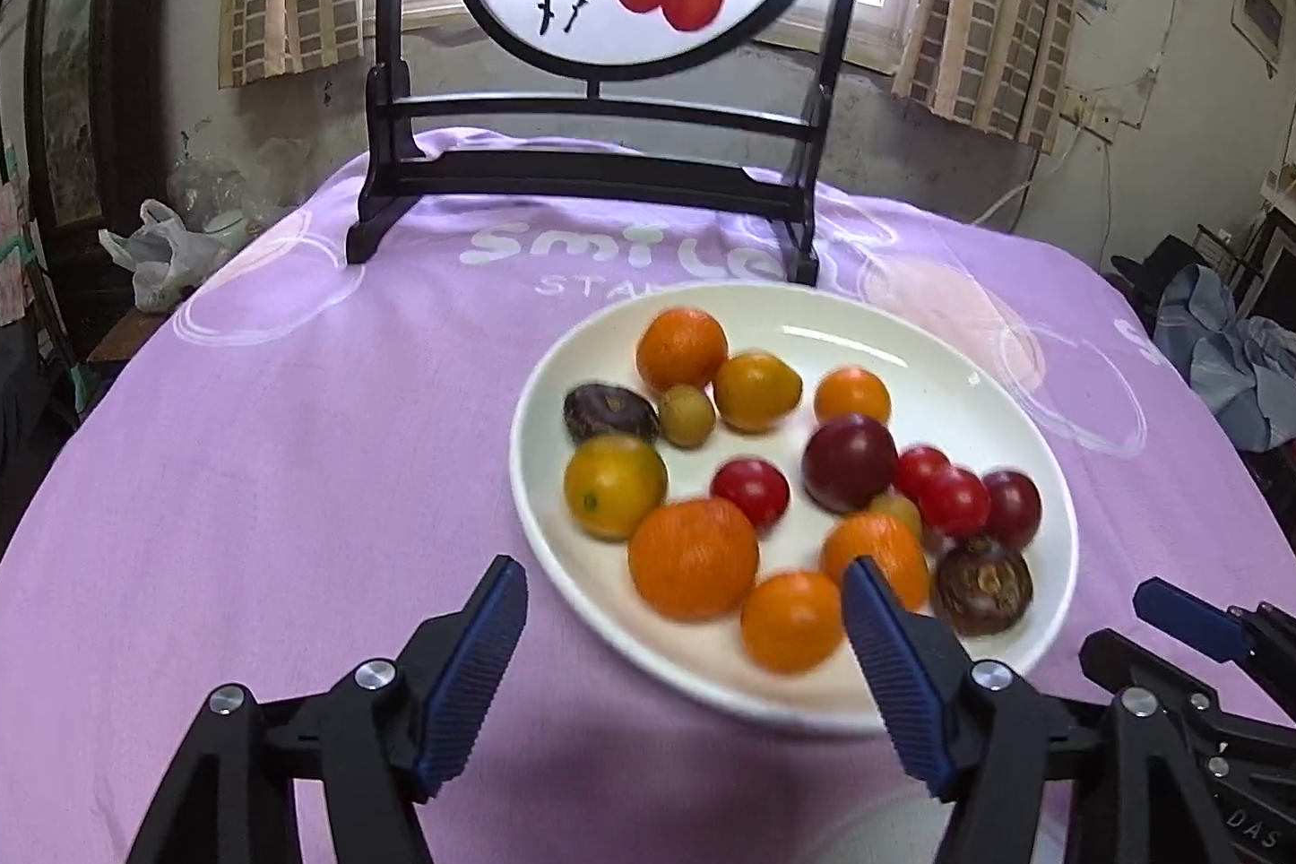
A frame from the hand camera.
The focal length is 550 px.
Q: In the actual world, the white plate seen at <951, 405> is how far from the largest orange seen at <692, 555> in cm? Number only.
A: 19.5
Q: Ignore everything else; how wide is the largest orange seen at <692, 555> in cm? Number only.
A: 4.3
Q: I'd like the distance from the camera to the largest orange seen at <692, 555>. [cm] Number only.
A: 17.1
